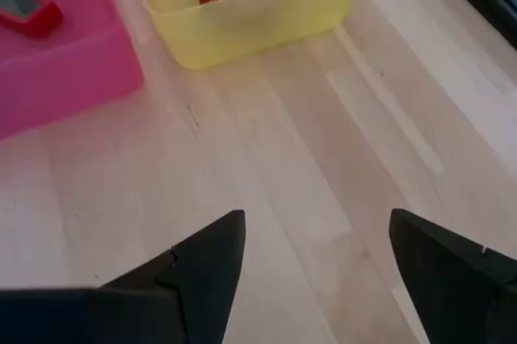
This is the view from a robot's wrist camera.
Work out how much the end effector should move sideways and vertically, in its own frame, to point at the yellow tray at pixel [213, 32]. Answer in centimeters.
left 7.4; up 7.3
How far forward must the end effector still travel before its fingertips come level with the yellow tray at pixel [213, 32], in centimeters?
17.4
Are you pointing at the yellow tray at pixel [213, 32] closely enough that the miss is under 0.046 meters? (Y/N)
N
